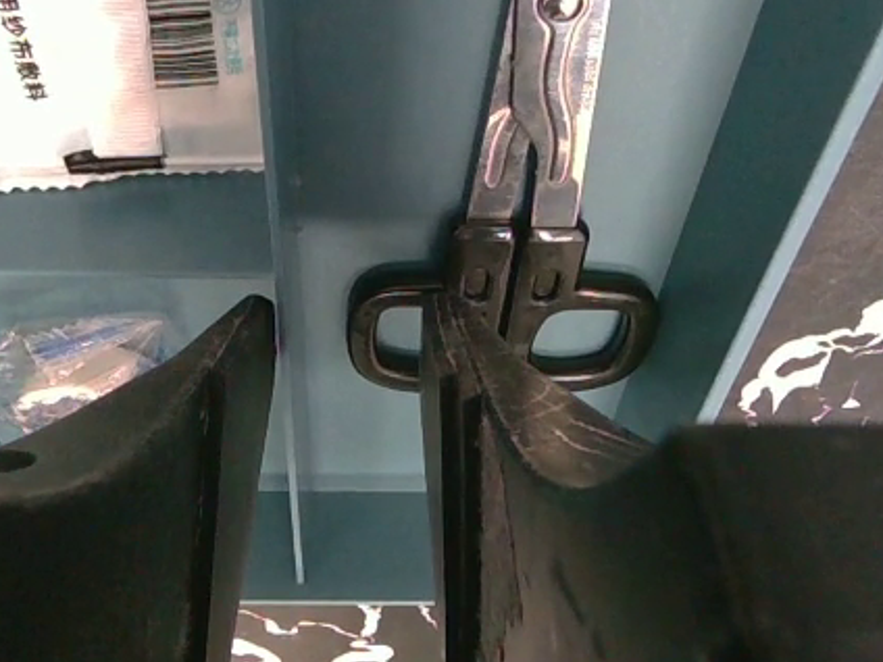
Q1. How far apart sideways are the gripper tips and the barcode, and in what direction? Reply in plain English.
A1. Maybe 0.022 metres left.

Q2. Forward gap along the approach axis between gripper tips and the barcode? Reply in plain English.
A2. Around 0.016 metres forward.

